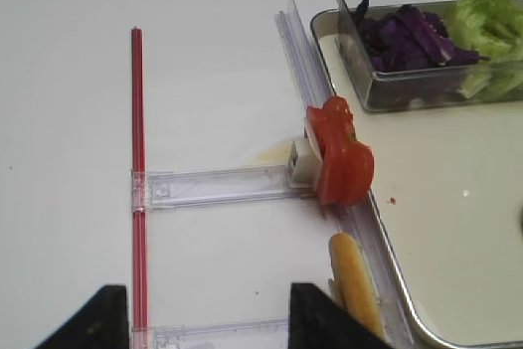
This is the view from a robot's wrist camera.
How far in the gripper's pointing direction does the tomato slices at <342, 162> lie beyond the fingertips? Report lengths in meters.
0.240
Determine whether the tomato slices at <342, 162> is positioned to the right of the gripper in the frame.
yes
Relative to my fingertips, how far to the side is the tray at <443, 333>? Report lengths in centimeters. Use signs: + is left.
-16.6
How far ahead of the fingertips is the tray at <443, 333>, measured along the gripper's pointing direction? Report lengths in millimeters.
180
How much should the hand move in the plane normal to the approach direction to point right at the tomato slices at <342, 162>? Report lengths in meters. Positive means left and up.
-0.101, -0.031
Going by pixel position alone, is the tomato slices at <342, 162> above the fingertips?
yes
